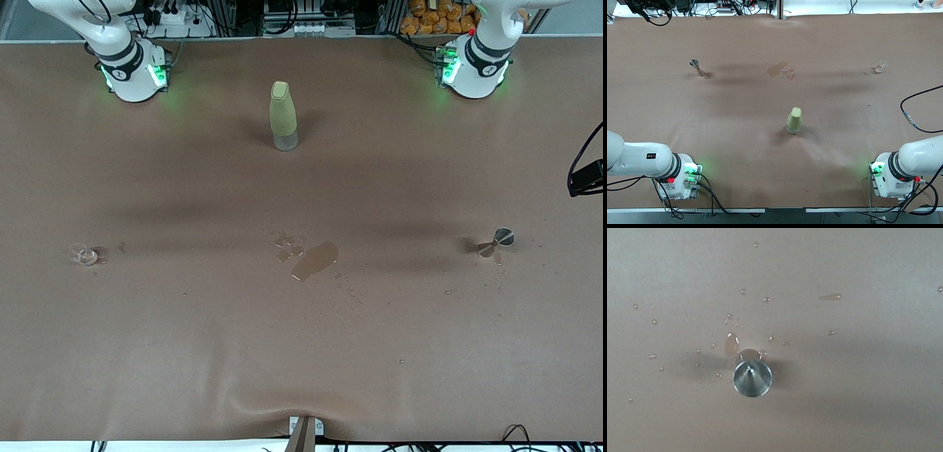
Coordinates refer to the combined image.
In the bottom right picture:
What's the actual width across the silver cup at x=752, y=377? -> 48 mm
